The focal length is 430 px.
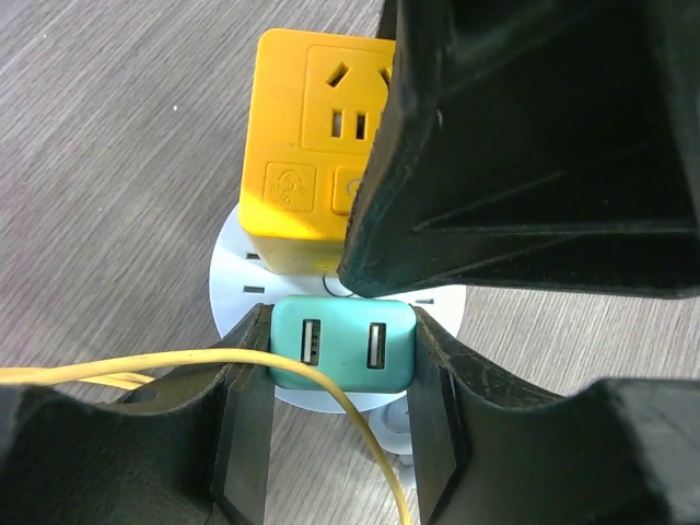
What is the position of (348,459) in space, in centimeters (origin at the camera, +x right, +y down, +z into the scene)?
(-0.1, 8.3, 18.3)

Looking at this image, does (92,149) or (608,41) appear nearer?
(608,41)

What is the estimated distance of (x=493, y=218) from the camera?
7.1 cm

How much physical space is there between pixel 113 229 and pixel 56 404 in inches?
6.43

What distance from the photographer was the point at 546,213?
0.065 metres

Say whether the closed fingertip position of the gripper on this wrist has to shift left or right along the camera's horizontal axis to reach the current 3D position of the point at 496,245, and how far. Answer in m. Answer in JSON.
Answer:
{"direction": "right", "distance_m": 0.031}

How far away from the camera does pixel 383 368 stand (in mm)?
116

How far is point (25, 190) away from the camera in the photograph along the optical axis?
0.176 m

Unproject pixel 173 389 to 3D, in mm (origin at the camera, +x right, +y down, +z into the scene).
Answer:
(-32, 23, 77)

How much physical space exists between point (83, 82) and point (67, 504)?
20.6 cm

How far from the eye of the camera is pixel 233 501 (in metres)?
0.083

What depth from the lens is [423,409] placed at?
0.105m

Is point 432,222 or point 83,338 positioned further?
point 83,338

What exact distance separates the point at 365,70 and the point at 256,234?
5.3cm

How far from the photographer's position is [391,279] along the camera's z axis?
104mm

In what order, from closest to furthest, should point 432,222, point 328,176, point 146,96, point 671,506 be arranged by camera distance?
point 671,506 → point 432,222 → point 328,176 → point 146,96

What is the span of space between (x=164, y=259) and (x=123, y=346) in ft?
0.127

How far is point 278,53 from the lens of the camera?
11.4cm

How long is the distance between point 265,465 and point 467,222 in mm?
86

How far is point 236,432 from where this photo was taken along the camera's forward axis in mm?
85

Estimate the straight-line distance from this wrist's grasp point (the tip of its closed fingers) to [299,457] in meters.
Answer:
0.071

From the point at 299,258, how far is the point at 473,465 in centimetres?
8.0

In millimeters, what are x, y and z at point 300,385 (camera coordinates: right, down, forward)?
(-14, 32, 115)

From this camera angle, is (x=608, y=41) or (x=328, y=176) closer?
(x=608, y=41)

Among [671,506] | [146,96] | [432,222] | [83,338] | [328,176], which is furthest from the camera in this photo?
[146,96]

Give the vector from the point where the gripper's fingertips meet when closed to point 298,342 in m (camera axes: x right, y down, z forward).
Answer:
(-0.011, 0.003, -0.034)

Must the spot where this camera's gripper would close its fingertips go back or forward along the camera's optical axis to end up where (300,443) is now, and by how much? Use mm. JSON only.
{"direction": "forward", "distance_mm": 30}
